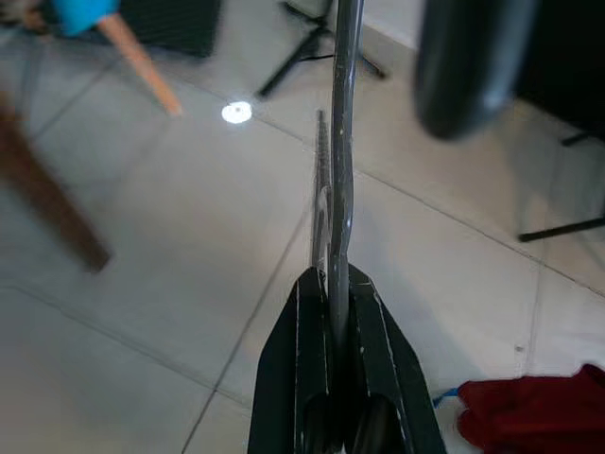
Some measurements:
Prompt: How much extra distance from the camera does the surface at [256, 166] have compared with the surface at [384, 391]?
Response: It's 82.7 cm farther away.

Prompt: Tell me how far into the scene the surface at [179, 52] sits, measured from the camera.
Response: Approximately 96.4 cm.

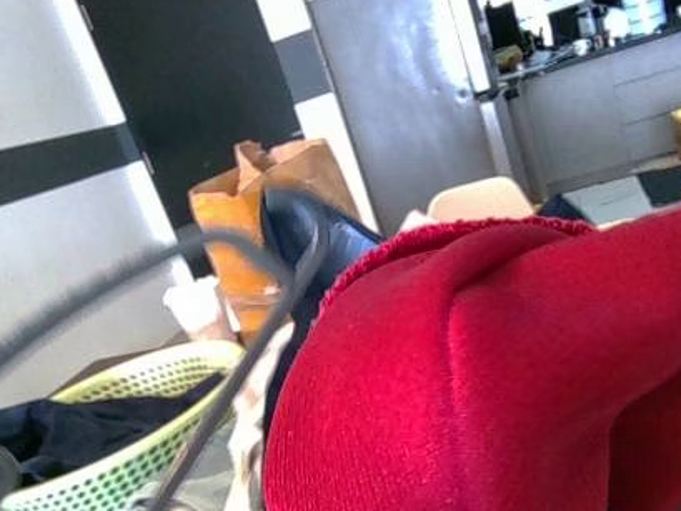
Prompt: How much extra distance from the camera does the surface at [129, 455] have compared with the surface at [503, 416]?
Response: It's 54.3 cm farther away.

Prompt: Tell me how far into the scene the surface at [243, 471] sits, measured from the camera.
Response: Approximately 47.5 cm.

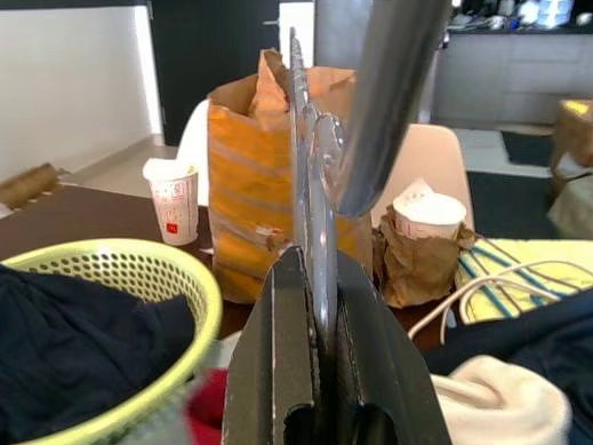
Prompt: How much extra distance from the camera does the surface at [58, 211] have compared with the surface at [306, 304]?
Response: It's 74.8 cm farther away.

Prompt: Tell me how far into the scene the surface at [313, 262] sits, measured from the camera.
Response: Approximately 8.3 cm.

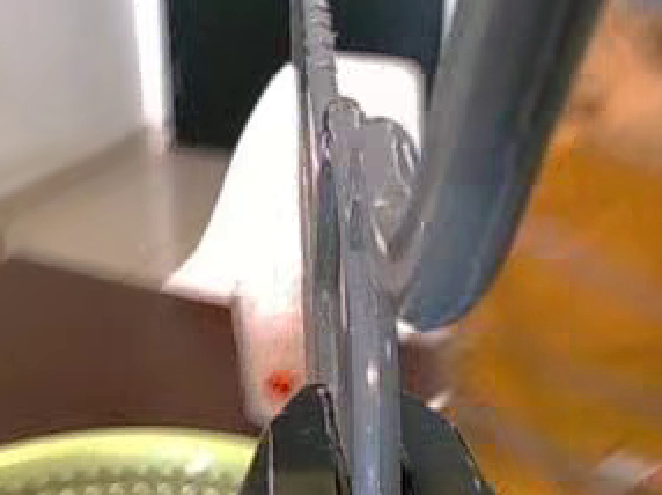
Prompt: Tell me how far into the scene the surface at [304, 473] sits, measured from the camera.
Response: Approximately 8.1 cm.

